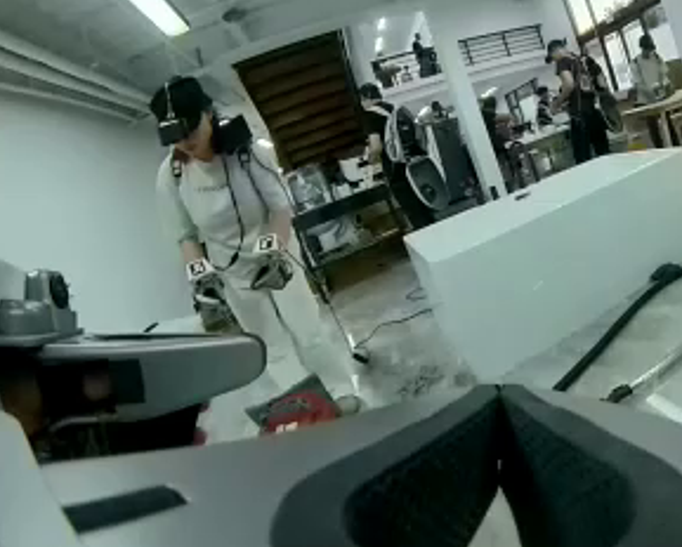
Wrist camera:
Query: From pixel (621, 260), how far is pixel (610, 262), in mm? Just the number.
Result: 74
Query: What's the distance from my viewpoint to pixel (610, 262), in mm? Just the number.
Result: 1268
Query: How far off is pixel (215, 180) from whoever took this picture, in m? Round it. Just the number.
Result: 1.36
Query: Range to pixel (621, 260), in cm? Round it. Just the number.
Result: 126
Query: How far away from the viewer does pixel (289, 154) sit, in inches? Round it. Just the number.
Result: 195
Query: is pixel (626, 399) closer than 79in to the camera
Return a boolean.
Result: true
